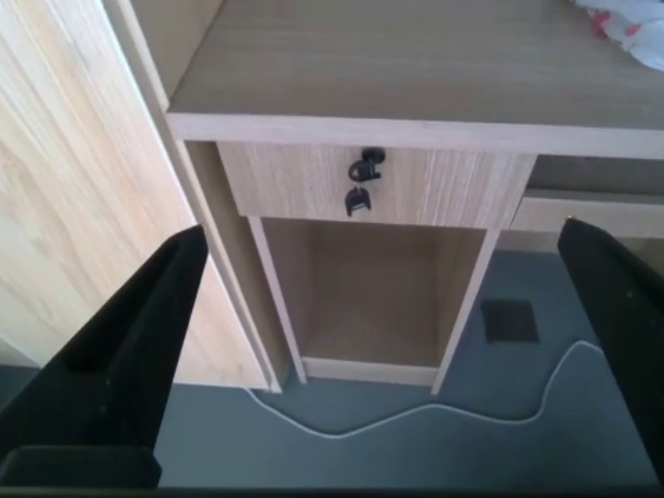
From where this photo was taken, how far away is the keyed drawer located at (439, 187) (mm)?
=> Maybe 470 mm.
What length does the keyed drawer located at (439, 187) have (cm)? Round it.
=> I'd say 30 cm.
